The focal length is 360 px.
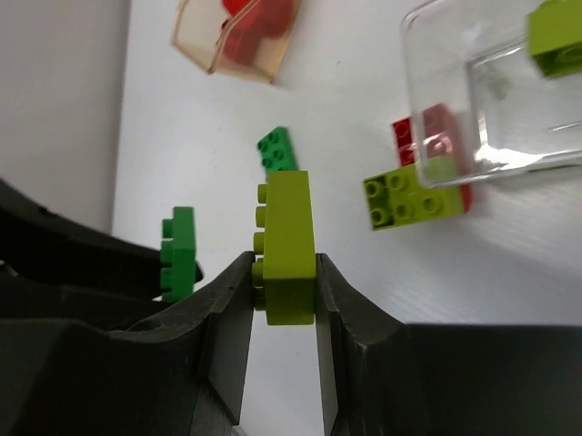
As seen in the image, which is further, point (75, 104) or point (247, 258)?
point (75, 104)

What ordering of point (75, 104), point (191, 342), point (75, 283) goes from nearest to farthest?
point (191, 342)
point (75, 283)
point (75, 104)

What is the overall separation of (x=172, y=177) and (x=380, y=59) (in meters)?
0.320

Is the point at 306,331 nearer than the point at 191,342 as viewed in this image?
No

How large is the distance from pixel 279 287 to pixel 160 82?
44.4cm

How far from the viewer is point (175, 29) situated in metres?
0.308

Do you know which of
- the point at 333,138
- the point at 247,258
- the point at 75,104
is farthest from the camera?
the point at 75,104

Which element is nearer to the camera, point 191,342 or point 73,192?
point 191,342

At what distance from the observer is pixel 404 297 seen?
238 millimetres

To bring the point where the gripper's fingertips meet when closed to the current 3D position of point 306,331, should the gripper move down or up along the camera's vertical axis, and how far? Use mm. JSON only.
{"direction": "down", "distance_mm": 80}

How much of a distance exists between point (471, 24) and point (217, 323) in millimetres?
212

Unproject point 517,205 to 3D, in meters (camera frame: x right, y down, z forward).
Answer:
(0.116, -0.005, 0.188)

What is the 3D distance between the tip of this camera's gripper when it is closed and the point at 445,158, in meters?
0.100

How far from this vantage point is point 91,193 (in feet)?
2.017

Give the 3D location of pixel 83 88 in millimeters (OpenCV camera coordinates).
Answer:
(-335, -197, 547)

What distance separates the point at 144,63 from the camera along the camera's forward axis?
1.675 feet

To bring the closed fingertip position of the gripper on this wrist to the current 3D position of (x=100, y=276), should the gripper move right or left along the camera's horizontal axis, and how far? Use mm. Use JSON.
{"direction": "left", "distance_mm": 95}

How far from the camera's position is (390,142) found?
239 mm

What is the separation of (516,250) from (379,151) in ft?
0.342

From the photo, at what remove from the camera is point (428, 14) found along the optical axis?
216 millimetres

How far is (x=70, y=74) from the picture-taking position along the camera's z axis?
53.0cm

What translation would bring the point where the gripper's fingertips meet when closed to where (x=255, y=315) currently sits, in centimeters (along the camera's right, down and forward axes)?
(-3.8, 8.1, 20.7)

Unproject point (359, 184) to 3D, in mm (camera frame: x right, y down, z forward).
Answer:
(44, -22, 259)

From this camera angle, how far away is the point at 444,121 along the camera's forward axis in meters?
0.195

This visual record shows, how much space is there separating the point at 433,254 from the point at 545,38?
0.125 m

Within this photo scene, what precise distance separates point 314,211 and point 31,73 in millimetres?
486

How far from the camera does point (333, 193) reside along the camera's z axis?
276 millimetres
